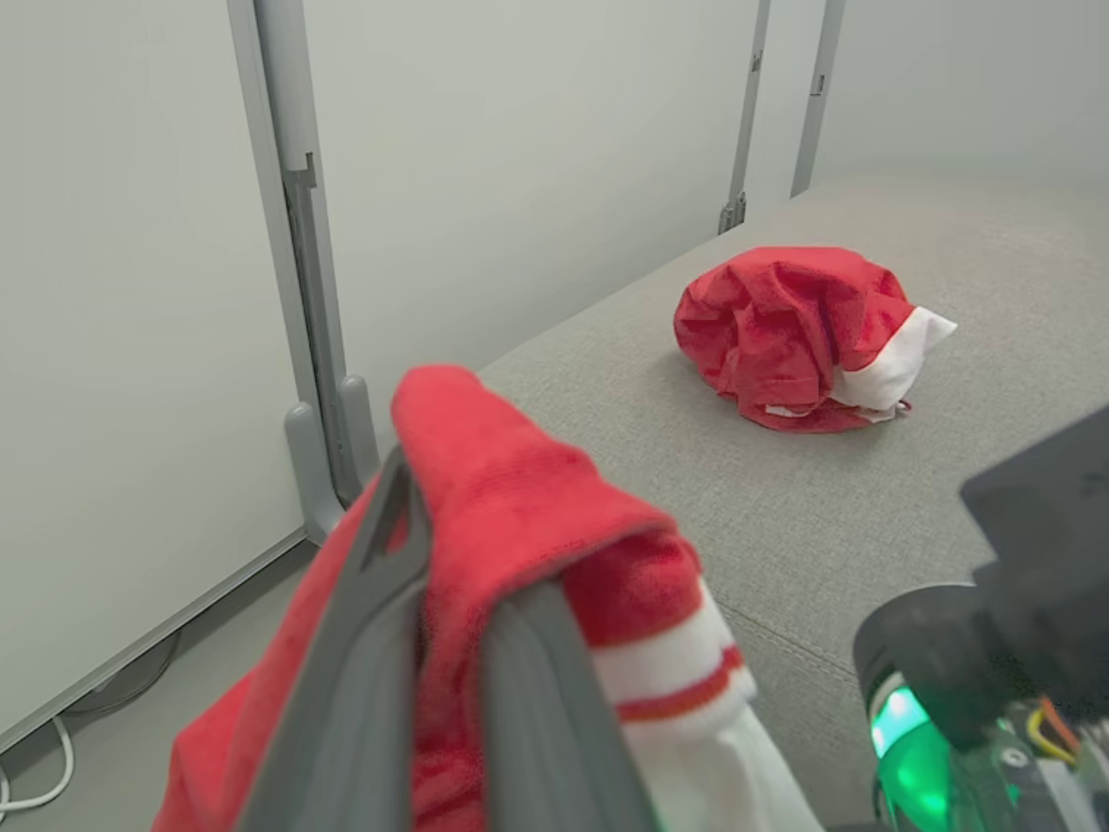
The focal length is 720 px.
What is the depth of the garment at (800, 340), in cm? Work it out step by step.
Actual size ≈ 12.3 cm
Edge pixels: (752, 419), (854, 253)
Apparent size = √((854 − 752)² + (419 − 253)²) = 195 px
Distance from the camera = focal length × actual size ÷ apparent size = 720 × 12.3 ÷ 195 = 45.4 cm
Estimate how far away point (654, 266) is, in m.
1.326
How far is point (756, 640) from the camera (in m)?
0.385
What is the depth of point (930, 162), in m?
1.177
